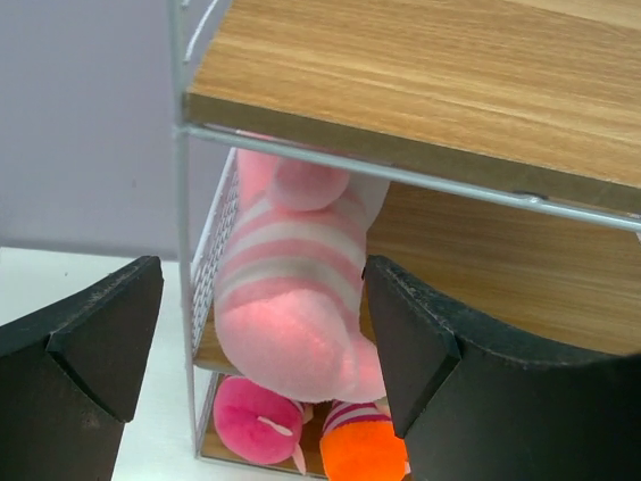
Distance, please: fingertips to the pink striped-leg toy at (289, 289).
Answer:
Around 0.028 meters
